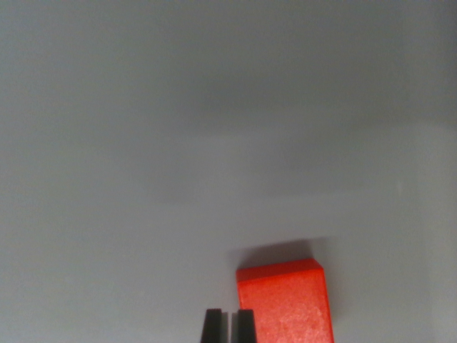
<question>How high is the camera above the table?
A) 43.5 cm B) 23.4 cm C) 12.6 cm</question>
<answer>B)</answer>
